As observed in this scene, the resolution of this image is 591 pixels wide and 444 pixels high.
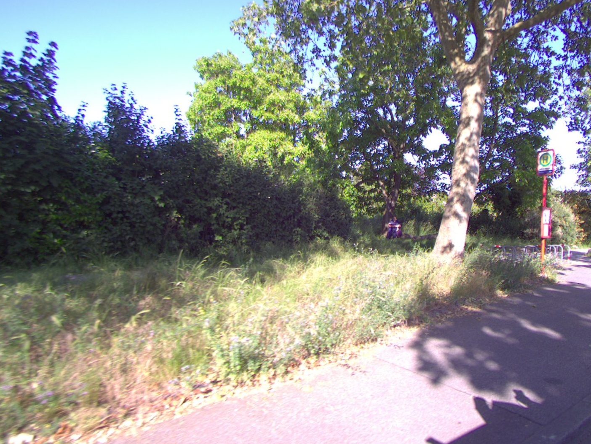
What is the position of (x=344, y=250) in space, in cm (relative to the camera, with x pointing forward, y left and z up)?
(1290, -154, -84)

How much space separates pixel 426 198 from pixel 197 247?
62.8 feet

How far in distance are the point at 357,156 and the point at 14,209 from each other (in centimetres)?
1728

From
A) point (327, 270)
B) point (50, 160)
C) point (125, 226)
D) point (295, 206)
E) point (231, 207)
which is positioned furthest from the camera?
point (231, 207)

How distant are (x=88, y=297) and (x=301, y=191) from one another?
8201 millimetres

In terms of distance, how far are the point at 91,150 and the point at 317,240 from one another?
6.47 metres

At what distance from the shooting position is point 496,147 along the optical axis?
22185 mm

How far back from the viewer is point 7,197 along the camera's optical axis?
8561mm

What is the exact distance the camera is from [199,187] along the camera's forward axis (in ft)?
36.3

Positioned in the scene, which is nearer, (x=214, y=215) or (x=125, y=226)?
(x=125, y=226)

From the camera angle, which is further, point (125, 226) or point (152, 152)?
point (152, 152)

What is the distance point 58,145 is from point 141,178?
1.92 m

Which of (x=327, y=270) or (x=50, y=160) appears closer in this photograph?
(x=327, y=270)

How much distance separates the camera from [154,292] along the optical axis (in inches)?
225

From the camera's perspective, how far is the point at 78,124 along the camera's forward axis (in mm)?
9793

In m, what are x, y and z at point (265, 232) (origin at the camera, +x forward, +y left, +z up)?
(11.52, 0.81, -0.28)

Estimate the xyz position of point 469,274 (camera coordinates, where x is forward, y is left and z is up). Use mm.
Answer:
(7426, -3193, -932)

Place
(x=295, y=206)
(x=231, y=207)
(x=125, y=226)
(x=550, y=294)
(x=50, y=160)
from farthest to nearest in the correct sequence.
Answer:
(x=231, y=207)
(x=295, y=206)
(x=125, y=226)
(x=50, y=160)
(x=550, y=294)

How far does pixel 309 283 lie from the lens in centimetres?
534

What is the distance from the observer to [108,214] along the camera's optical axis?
980 centimetres

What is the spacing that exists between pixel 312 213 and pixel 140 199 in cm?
489

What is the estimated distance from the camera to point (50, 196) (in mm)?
8875

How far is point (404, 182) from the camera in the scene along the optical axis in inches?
960
